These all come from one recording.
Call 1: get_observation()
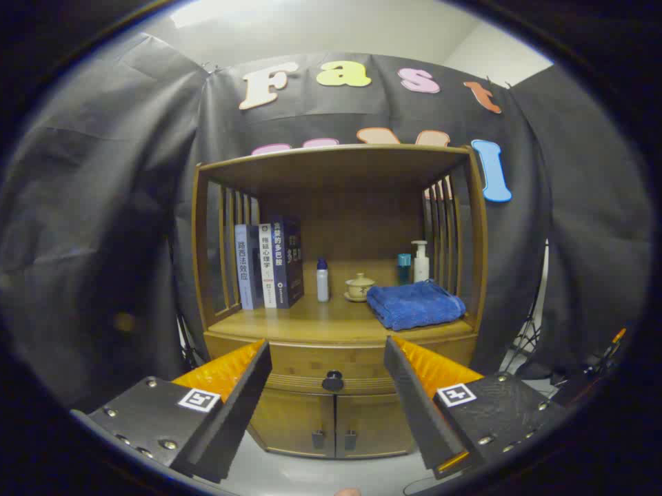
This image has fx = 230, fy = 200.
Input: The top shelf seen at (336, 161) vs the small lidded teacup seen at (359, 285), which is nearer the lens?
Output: The top shelf.
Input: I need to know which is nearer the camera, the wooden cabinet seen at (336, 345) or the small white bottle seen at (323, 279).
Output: The wooden cabinet.
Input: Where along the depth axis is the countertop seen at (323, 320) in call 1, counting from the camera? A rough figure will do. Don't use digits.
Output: Four hundred sixty-three millimetres.
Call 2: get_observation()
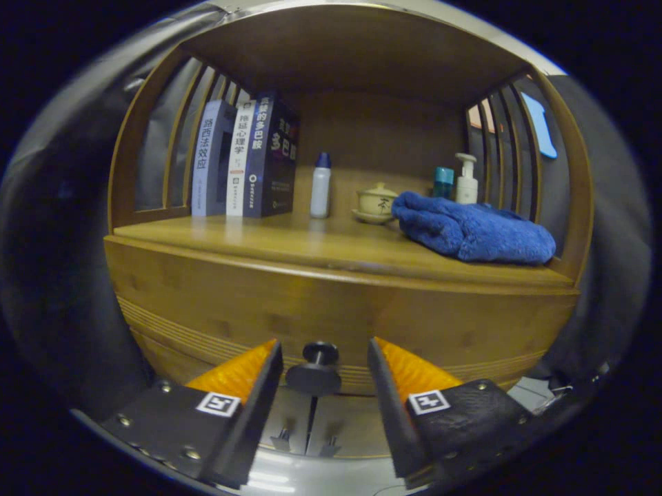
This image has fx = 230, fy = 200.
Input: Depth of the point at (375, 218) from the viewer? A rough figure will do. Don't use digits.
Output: Three hundred seventy-five millimetres.
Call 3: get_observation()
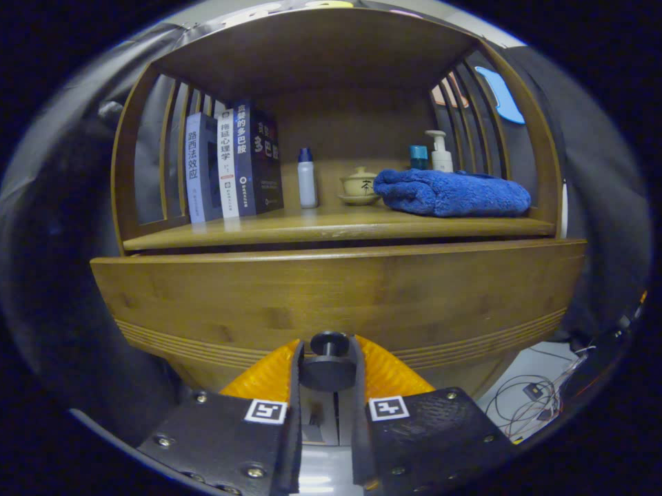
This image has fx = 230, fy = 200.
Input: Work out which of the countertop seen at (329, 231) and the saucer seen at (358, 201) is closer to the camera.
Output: The countertop.
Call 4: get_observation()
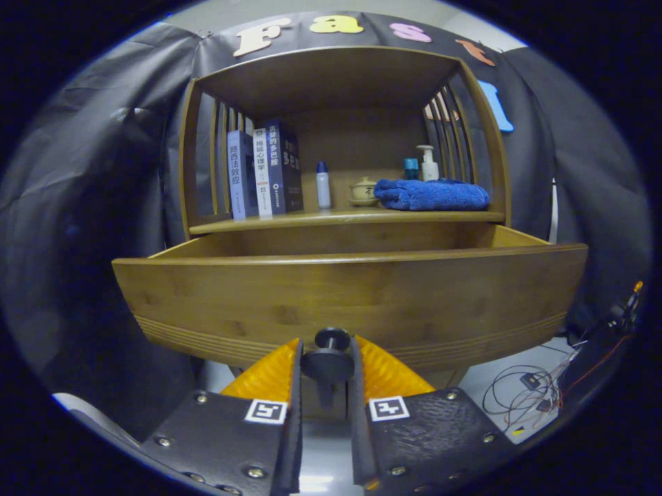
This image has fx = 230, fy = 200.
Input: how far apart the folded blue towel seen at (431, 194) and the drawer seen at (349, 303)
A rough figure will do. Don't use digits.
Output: Two hundred fifty-five millimetres.
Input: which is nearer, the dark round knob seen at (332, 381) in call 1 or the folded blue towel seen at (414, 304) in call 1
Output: The dark round knob.
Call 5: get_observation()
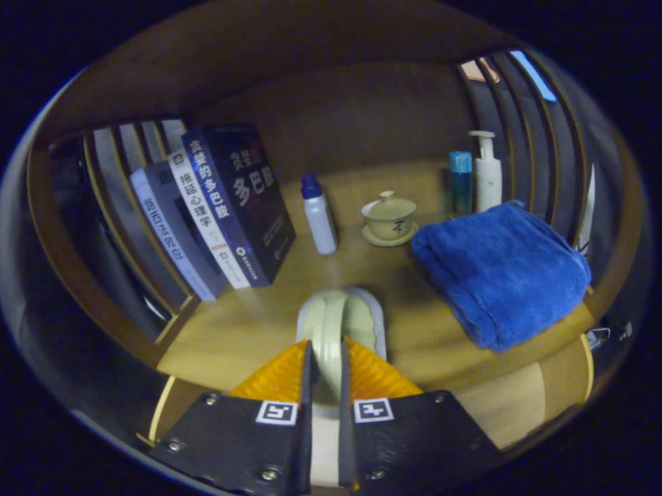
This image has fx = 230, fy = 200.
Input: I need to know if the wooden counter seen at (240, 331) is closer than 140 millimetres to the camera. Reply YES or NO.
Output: NO.
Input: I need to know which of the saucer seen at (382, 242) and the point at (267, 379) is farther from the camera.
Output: The saucer seen at (382, 242).
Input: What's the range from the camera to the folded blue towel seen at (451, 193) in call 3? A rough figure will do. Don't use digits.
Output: One hundred eighty-six millimetres.
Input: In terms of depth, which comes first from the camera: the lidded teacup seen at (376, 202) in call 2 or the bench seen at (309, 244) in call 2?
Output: The bench.
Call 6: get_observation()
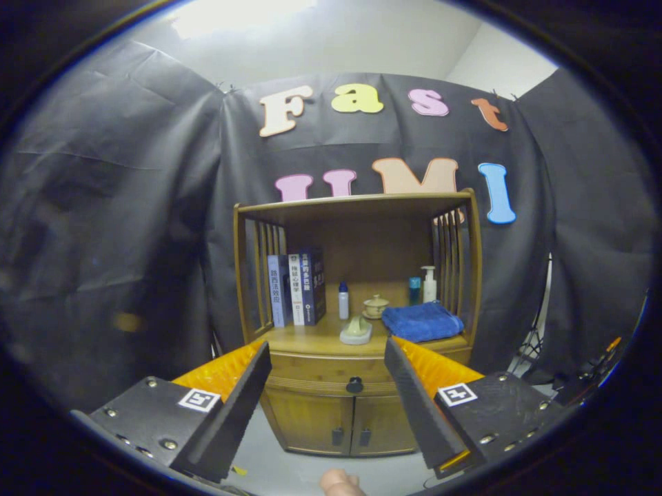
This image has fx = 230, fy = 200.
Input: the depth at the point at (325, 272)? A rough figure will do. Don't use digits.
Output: Eight hundred twenty-three millimetres.
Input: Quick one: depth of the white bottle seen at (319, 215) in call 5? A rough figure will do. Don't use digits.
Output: Three hundred nineteen millimetres.
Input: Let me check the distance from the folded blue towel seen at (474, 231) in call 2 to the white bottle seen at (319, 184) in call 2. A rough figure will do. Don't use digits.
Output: Two hundred eighty-seven millimetres.
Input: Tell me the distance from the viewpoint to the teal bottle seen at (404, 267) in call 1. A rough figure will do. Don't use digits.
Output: Six hundred eight millimetres.
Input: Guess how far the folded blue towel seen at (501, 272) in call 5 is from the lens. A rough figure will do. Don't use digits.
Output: One hundred fifty-nine millimetres.
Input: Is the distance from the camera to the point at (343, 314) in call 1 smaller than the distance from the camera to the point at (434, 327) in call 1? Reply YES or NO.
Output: NO.
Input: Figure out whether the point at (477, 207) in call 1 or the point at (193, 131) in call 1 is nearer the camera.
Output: The point at (477, 207) in call 1.
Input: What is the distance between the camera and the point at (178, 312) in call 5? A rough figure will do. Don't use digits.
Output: Two hundred sixty-three millimetres.
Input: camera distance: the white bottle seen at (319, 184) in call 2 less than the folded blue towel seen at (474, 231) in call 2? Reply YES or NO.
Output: NO.
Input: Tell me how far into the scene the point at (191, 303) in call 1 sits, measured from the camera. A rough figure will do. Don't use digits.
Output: Six hundred eighty millimetres.
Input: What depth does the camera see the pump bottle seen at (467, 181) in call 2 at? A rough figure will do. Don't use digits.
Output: Three hundred fifty-three millimetres.
